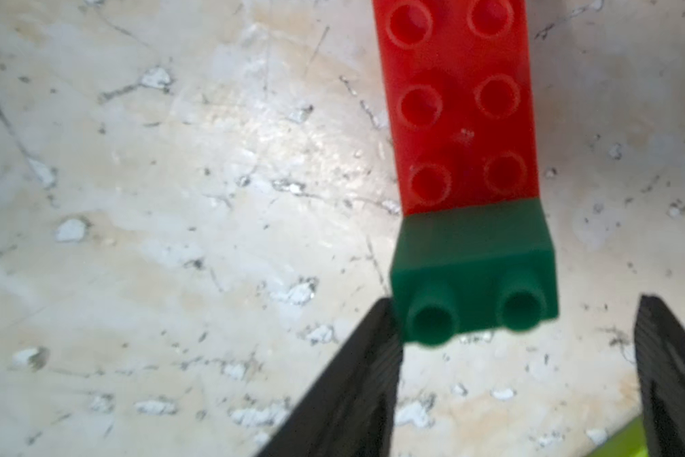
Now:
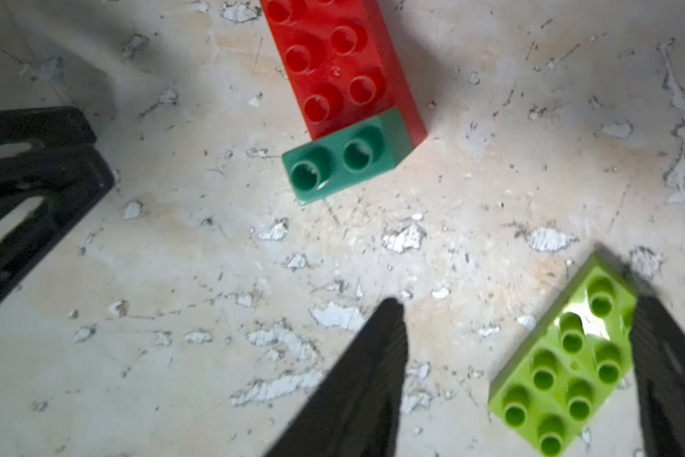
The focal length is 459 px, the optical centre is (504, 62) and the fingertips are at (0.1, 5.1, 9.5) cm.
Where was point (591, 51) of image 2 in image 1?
out of view
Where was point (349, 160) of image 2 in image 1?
[509, 312]
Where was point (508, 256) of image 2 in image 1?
[596, 364]
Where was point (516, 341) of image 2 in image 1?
[579, 453]
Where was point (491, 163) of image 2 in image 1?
[607, 257]
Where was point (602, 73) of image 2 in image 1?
out of view
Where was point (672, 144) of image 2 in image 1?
out of view
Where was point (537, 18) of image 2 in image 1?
out of view
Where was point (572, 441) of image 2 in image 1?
out of view
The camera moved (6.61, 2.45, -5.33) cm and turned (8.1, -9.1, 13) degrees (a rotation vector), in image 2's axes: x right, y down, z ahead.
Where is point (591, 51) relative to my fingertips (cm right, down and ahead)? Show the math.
Match in image 1: out of view, so can't triangulate
Depth ≈ 16.5 cm
Right of the camera = (x − centre x) × depth / focal length = (591 − 504) × 16.5 / 459 = 3.1 cm
Down from the camera = (y − centre y) × depth / focal length = (51 − 62) × 16.5 / 459 = -0.4 cm
From the fingertips = (right, down, depth) − fingertips = (3.1, -0.4, 16.5) − (0.1, 5.1, 9.5) = (3.0, -5.5, 7.0) cm
Between the fingers? no
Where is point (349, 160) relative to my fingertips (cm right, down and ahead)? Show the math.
Match in image 1: (509, 312)
Lens distortion: small
Without the rotation = (509, 312) rotated by (-8.1, 9.1, -13) degrees = (658, 394)
Shift in x = 658 − 349 = 309 px
Pixels from centre = 658 − 504 = 154 px
Depth = (focal length × move right − pixels from centre × move ahead) / shift = (459 × 6.61 − 154 × (-5.33)) / 309 = (3033.99 − (-820.82)) / 309 = 3854.81 / 309 = 12.5 cm
Right of the camera ≈ -4.2 cm
Down from the camera ≈ 2.5 cm
From the fingertips = (right, down, depth) − fingertips = (-4.2, 2.5, 12.5) − (0.1, 5.1, 9.5) = (-4.3, -2.6, 3.0) cm
Between the fingers? no
